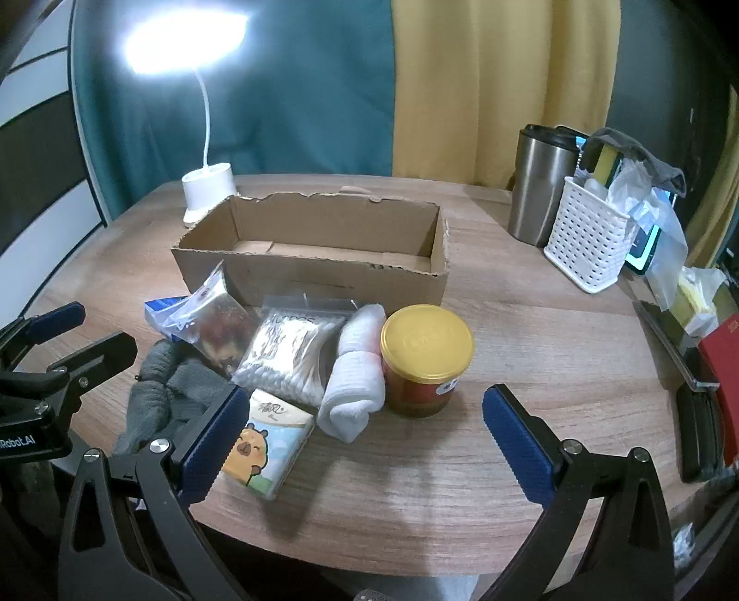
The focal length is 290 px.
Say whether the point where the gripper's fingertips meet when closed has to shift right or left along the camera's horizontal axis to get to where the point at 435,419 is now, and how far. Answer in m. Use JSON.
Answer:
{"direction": "right", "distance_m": 0.049}

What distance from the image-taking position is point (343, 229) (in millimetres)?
313

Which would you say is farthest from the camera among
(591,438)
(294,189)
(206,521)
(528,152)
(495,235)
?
(294,189)

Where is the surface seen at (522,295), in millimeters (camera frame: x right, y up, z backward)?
(171, 7, -278)

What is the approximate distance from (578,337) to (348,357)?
9.18 inches

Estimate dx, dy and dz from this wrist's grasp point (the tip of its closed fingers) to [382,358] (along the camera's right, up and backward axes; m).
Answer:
(0.009, 0.002, -0.040)

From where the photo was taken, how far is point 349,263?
0.650 ft

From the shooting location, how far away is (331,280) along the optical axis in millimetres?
214

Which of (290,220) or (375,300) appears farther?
(290,220)

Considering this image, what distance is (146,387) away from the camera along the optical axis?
0.518 feet

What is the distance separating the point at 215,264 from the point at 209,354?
79 millimetres

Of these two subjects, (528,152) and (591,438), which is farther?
(528,152)

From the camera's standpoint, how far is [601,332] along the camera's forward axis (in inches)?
9.15

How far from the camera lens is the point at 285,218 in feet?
1.040

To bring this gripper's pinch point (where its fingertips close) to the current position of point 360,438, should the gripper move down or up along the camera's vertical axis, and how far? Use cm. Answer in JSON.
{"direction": "down", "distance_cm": 5.7}

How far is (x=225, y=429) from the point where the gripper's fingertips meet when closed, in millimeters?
69

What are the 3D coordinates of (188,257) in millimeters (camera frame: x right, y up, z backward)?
(-164, 41, -224)

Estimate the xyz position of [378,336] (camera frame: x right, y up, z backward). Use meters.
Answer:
(0.008, -0.024, -0.195)

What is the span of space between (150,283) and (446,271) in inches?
13.95

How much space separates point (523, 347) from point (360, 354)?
154mm

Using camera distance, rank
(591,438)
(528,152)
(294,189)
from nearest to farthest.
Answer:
(591,438) → (528,152) → (294,189)

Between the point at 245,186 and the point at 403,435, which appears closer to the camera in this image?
the point at 403,435

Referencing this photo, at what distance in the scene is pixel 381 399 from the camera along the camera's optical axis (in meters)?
0.162

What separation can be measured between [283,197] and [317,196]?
41 millimetres

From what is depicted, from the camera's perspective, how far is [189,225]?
0.385 meters

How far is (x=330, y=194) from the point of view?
0.292m

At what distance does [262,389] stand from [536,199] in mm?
376
